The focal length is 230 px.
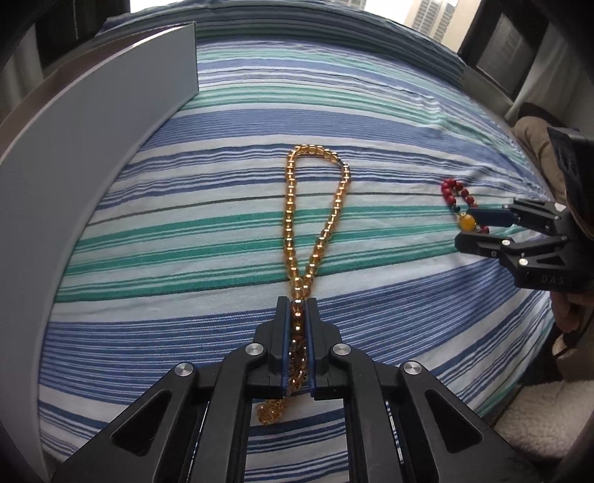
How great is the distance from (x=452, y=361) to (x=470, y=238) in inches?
3.85

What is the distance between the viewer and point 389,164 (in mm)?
196

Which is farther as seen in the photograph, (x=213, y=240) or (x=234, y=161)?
(x=234, y=161)

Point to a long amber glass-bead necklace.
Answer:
[316, 219]

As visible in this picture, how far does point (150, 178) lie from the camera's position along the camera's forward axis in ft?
0.490

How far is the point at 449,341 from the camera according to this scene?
126mm

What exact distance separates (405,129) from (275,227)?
0.226 metres

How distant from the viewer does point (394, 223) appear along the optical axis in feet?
0.541

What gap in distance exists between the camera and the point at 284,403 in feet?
0.325

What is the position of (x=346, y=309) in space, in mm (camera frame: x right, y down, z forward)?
(30, 37, 129)

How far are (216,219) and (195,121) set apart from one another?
12.6cm

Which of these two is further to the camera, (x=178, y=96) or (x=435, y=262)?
(x=178, y=96)

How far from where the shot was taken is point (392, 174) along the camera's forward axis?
0.191 meters

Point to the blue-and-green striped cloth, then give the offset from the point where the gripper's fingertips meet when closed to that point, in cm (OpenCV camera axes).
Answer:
(390, 123), offset (11.9, -18.9, 11.0)

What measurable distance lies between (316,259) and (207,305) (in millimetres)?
69

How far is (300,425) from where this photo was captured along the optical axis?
94 millimetres

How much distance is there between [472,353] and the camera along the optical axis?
122mm

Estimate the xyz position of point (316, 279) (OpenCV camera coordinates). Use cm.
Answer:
(1.2, 2.0, 13.5)

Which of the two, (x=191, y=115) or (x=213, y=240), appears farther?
(x=191, y=115)
